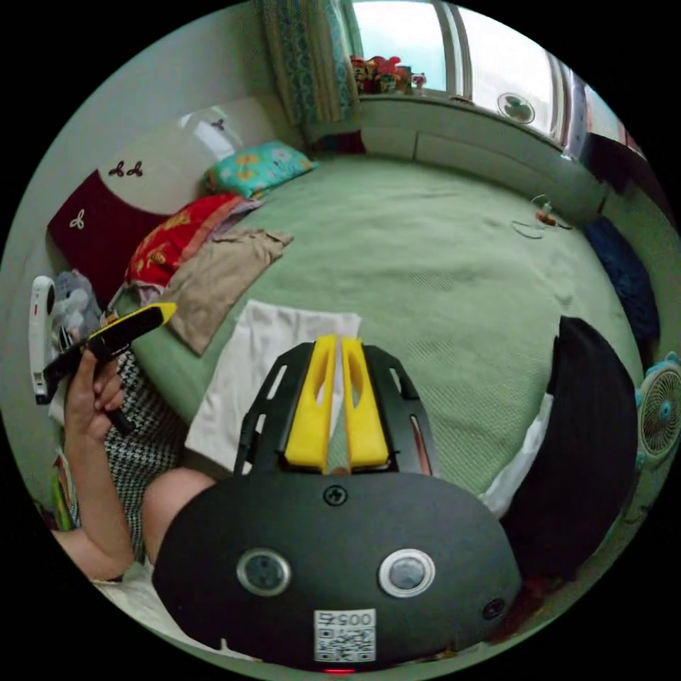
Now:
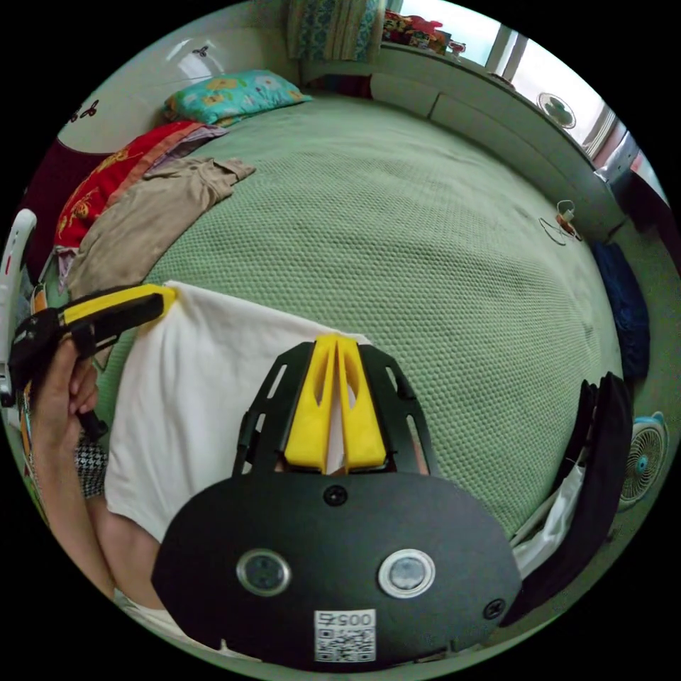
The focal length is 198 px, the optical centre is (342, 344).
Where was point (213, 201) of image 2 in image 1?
[272, 259]
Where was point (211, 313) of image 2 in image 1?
[282, 317]
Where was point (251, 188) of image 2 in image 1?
[293, 250]
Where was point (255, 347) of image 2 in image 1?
[307, 330]
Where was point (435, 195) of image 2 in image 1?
[409, 234]
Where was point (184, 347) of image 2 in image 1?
[267, 333]
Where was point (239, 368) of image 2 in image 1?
[298, 340]
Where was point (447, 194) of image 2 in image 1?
[418, 231]
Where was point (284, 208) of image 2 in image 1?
[315, 261]
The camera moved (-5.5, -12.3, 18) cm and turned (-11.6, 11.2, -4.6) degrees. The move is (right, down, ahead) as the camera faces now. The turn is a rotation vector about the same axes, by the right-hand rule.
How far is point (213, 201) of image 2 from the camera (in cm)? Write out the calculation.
In image 1: (272, 259)
Lens distortion: too large to triangulate
Depth by eye ≈ 23.5 cm
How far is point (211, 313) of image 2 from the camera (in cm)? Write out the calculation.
In image 1: (282, 317)
Lens distortion: too large to triangulate
Depth by eye ≈ 20.0 cm
